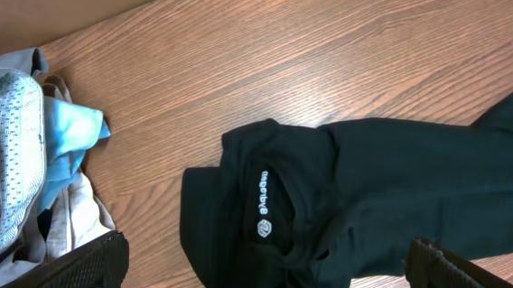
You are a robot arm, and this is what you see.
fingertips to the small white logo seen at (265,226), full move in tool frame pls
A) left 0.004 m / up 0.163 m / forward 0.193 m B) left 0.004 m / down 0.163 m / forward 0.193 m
B)
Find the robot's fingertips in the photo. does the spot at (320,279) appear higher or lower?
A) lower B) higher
A)
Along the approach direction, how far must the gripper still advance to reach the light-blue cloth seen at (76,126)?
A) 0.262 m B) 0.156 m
A)
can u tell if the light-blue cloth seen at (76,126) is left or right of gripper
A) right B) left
B)
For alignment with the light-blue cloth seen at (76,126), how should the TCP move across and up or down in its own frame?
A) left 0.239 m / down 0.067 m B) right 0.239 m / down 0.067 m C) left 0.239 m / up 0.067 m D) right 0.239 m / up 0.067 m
A)
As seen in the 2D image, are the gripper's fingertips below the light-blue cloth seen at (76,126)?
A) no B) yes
B)
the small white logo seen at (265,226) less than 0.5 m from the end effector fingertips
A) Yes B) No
A)
